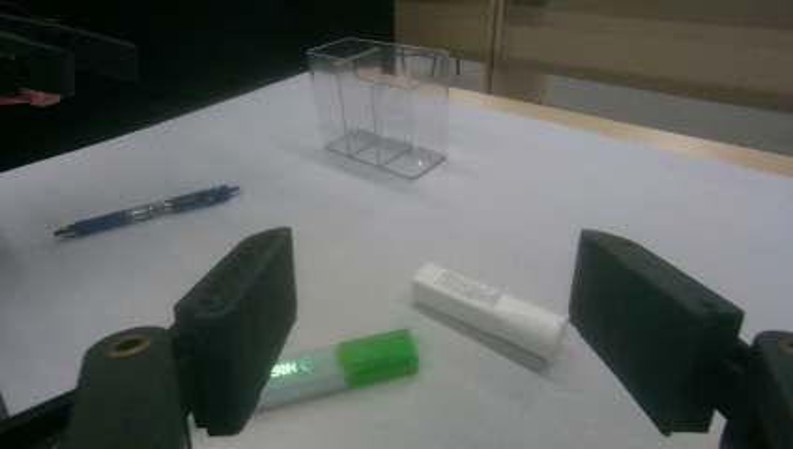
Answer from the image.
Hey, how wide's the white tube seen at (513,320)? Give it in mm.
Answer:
Best guess: 23mm.
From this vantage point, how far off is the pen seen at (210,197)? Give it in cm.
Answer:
36.2cm, roughly.
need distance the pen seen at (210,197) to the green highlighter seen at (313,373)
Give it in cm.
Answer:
I get 22.4cm.
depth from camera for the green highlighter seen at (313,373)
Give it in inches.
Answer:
The depth is 8.1in.
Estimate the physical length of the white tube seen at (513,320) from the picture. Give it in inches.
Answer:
It's about 3.4in long.
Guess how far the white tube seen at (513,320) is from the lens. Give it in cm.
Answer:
It's roughly 21.6cm from the lens.
